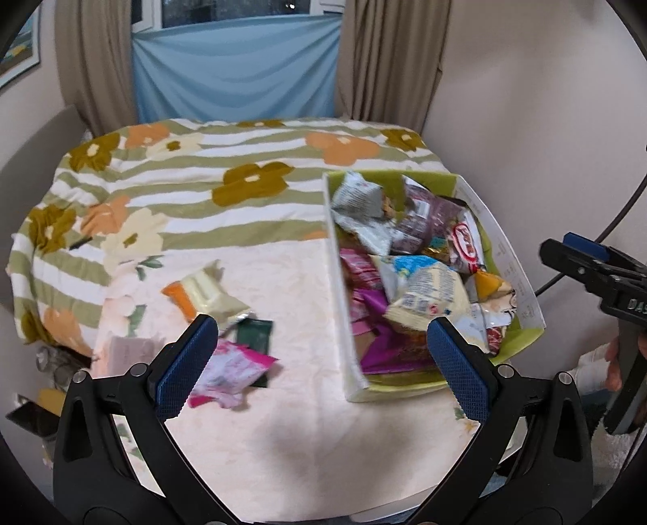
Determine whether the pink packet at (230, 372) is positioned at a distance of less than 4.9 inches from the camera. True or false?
false
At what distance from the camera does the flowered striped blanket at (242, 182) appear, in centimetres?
78 centimetres
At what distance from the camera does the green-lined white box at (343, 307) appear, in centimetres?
23 centimetres
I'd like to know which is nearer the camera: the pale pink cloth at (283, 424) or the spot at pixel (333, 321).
the pale pink cloth at (283, 424)
